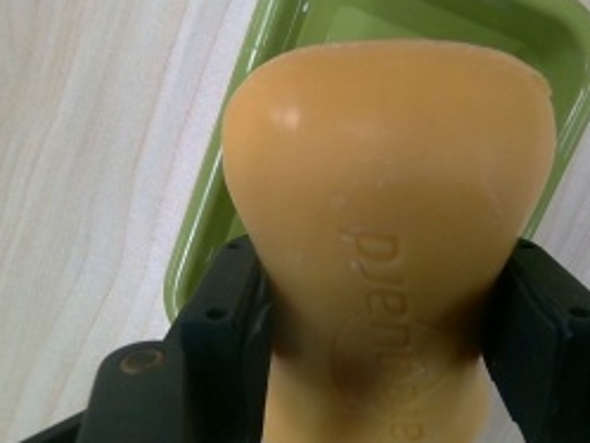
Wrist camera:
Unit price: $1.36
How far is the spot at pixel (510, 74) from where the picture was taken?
About 0.073 m.
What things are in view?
An orange bar of soap, a green dish, dark gripper fingers and a pale wood-grain surface are in view.
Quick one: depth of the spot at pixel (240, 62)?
About 0.139 m.
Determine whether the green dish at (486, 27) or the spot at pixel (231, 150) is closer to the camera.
The spot at pixel (231, 150).
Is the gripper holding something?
Yes, the gripper is holding something between its fingers.
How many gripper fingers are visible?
Two fingers.
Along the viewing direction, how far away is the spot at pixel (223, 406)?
About 0.074 m.
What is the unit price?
The unit price is $1.36.
